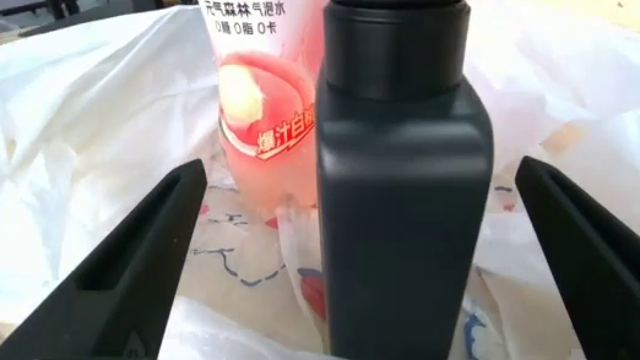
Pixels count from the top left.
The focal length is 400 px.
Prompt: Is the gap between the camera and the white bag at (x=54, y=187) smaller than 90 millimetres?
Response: nope

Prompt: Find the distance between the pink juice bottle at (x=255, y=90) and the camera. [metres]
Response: The camera is 0.164 metres from the pink juice bottle at (x=255, y=90).

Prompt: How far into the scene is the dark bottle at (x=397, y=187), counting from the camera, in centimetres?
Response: 8.1 centimetres, roughly.

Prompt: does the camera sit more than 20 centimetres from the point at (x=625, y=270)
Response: nope

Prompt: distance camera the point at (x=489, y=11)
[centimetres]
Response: About 20.7 centimetres from the camera.

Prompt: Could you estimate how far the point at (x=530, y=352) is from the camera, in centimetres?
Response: 13.8 centimetres, roughly.

